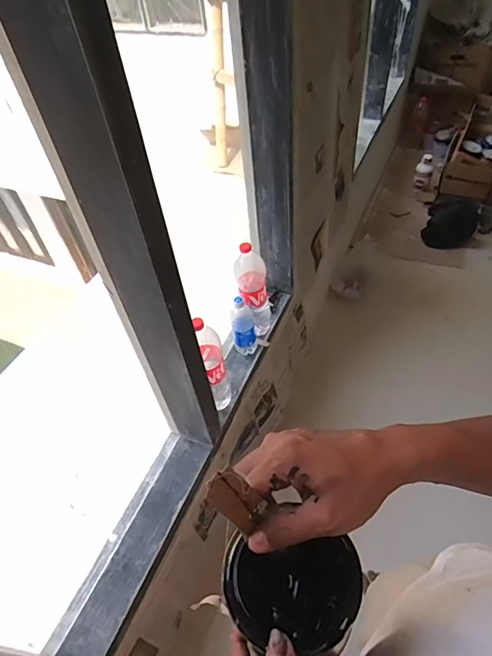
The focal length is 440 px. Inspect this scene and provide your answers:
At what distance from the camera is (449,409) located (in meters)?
2.094

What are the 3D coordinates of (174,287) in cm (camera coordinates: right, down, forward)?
(-11.8, -6.7, 71.3)

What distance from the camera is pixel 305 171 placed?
4.325ft

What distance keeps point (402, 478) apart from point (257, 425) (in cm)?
104.6

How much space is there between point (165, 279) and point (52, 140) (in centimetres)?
24.4

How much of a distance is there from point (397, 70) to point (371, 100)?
446 mm

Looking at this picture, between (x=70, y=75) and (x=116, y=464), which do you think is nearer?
(x=70, y=75)

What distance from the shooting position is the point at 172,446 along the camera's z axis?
1109 millimetres

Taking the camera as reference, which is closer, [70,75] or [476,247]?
[70,75]

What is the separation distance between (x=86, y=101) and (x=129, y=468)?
135.8 cm

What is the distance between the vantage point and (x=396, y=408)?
2.118 meters

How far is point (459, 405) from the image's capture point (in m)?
2.093

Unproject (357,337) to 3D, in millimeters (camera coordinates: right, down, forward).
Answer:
(518, 43, 2024)

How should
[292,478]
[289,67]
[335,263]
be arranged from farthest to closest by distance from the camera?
[335,263], [289,67], [292,478]

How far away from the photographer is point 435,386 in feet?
6.784

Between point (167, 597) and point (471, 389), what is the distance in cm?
162.9

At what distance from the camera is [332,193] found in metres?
1.550

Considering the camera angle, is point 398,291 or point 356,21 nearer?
point 356,21

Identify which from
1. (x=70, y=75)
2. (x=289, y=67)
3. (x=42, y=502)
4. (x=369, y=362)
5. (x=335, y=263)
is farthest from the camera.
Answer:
(x=369, y=362)

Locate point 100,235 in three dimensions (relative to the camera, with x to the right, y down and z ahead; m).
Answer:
(-0.216, -0.136, 0.643)

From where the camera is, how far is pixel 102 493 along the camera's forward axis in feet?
4.946

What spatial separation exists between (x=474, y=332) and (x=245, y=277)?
1.319 m

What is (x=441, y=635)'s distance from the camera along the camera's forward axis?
334 millimetres
